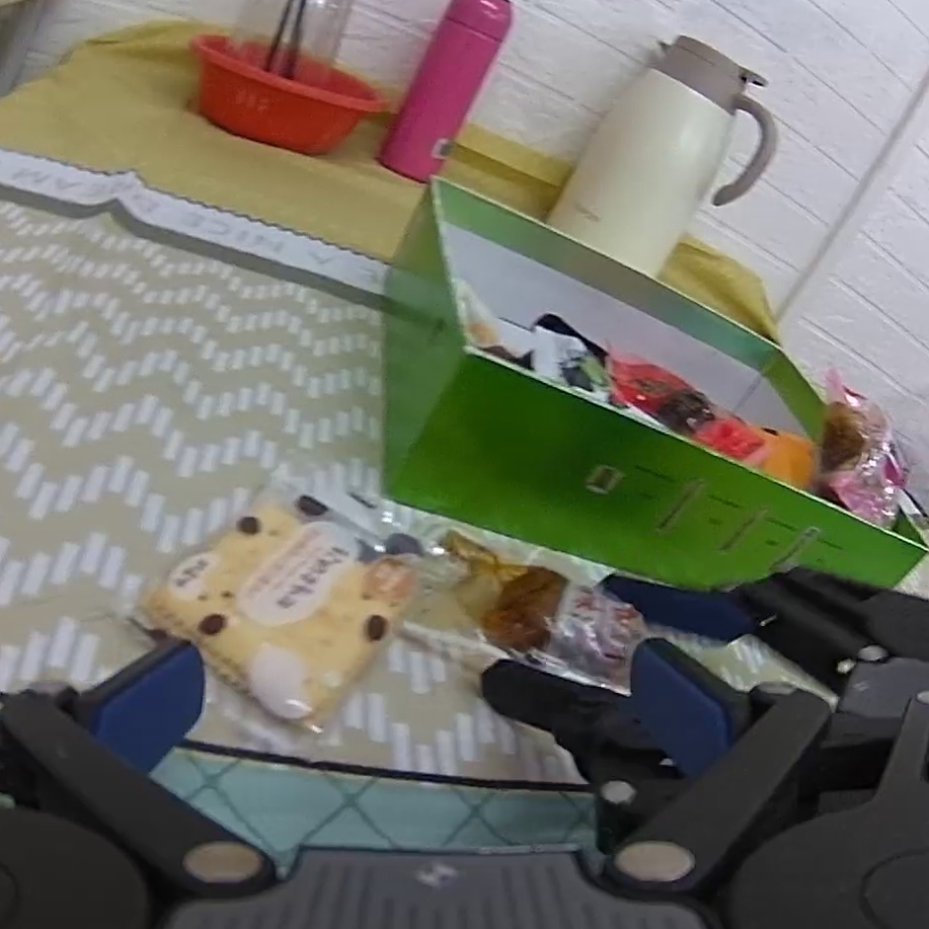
- If the orange basket at pixel column 307, row 113 were pushed directly away from the centre of the photo, which way would it move in the image, left or right?
- left
- Splitting the image down the middle, would the left piece hold more or less of the orange basket at pixel column 307, row 113 than the right piece?
- more
